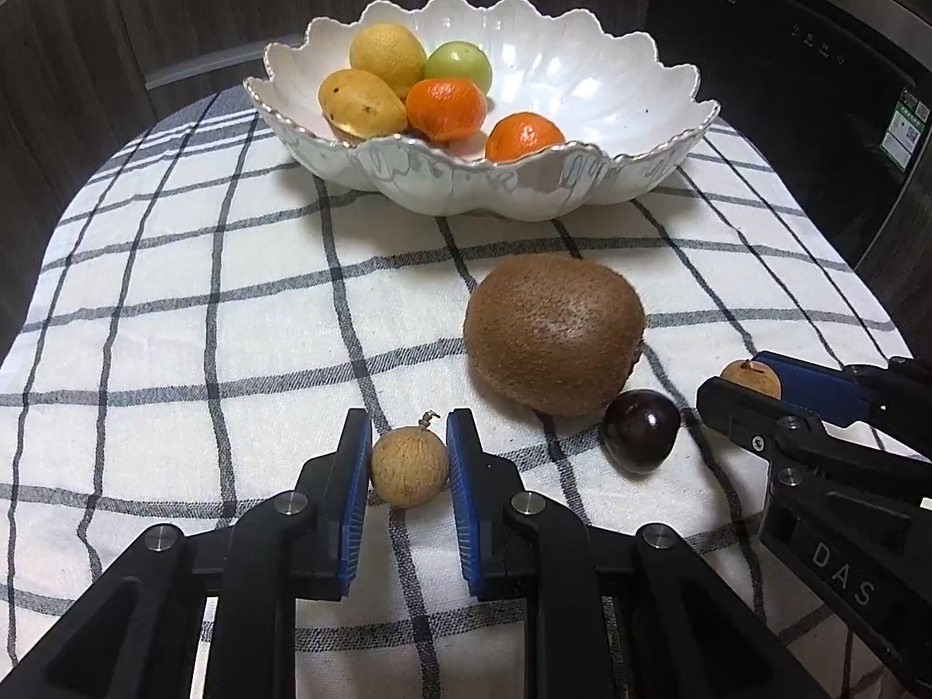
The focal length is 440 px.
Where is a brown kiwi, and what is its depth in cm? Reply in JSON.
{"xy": [552, 326], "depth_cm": 12.5}
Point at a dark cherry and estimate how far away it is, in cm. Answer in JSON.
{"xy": [643, 419], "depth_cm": 12.6}
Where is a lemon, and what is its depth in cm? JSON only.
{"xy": [384, 49], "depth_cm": 26.2}
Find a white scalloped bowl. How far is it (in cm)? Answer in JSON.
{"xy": [631, 116], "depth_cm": 25.7}
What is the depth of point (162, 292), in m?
0.203
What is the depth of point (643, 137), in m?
0.236
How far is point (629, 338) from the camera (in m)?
0.124
